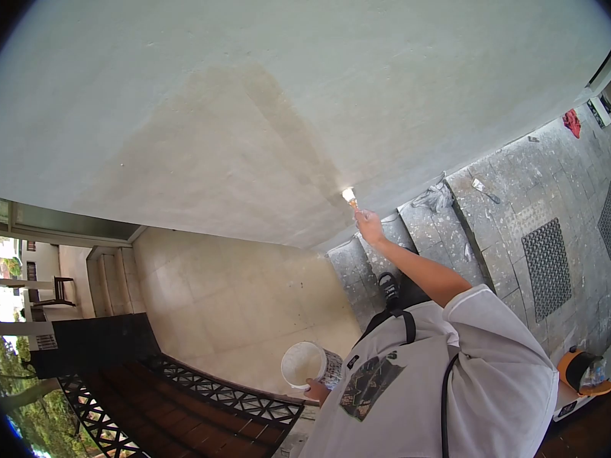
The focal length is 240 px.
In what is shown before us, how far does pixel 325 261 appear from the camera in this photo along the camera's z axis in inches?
75.08

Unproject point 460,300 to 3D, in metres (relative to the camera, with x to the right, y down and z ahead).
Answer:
(0.235, 0.109, 0.288)

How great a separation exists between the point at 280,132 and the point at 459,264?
50.65 inches

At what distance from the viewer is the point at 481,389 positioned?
0.134 metres

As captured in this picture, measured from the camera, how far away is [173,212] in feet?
1.354

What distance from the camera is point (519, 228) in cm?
91.3

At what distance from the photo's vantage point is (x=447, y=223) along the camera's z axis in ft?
3.907

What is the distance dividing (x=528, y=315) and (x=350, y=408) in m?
1.399

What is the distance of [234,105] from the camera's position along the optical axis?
250mm

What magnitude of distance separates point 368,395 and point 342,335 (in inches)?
69.38

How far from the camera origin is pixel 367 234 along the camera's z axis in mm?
561

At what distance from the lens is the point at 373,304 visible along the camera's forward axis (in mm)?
1625

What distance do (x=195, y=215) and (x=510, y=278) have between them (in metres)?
1.492

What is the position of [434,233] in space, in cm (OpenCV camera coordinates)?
(75.3, 2.9, 122.4)

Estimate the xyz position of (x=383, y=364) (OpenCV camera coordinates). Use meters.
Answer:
(0.132, 0.233, 0.337)

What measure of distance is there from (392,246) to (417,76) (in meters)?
0.362

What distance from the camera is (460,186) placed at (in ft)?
3.501
